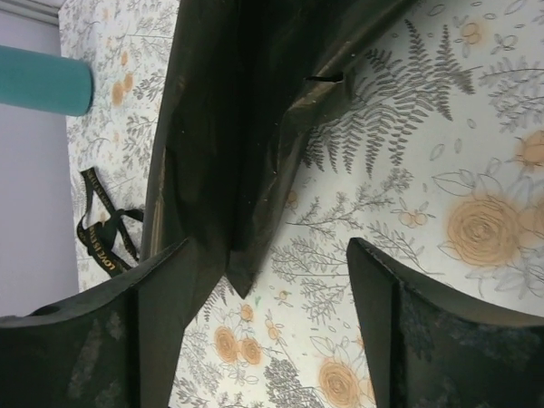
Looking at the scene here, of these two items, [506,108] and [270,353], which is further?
[270,353]

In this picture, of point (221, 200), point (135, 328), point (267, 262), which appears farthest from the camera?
point (267, 262)

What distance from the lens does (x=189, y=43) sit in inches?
8.08

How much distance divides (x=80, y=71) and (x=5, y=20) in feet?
0.96

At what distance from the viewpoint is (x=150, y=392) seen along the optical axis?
9.5 centimetres

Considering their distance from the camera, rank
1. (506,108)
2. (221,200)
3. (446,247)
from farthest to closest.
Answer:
(221,200), (446,247), (506,108)

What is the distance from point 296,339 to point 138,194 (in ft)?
1.06

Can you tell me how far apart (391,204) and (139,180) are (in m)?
0.38

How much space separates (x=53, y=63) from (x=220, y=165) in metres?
0.48

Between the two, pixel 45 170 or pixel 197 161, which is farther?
pixel 45 170

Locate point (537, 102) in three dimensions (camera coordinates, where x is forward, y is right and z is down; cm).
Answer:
(19.4, 14.7, -5.7)

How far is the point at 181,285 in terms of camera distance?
0.411ft

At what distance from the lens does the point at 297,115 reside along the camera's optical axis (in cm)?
21.9

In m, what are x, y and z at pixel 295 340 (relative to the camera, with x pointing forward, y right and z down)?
(0.324, 0.021, 0.125)

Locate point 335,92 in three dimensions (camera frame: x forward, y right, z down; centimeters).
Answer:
(20.7, 3.7, -6.5)

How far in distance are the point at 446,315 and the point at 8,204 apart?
0.84 meters

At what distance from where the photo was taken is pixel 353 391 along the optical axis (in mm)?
285

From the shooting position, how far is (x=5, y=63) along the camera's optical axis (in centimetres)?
52.3

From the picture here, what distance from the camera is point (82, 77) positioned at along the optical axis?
1.951ft

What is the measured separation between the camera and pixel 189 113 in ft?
0.70

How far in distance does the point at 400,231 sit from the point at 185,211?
15.0 cm

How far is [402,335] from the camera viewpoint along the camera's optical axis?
0.286 feet
